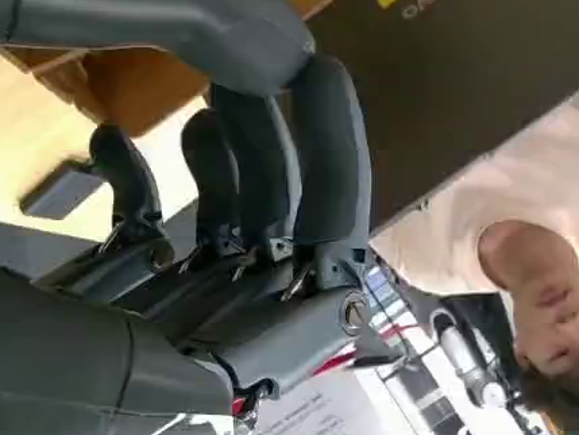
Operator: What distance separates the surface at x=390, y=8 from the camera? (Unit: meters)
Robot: The distance from the camera to the surface at x=390, y=8 is 0.380 m.
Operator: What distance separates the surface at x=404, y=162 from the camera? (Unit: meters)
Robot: The distance from the camera to the surface at x=404, y=162 is 0.335 m.
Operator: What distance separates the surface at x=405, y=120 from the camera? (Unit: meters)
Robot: The distance from the camera to the surface at x=405, y=120 is 0.346 m.
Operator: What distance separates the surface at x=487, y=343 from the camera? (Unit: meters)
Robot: The distance from the camera to the surface at x=487, y=343 is 1.994 m.
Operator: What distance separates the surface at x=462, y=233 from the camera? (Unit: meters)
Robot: The distance from the camera to the surface at x=462, y=233 is 0.922 m.
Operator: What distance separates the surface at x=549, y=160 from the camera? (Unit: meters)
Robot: The distance from the camera to the surface at x=549, y=160 is 0.873 m.
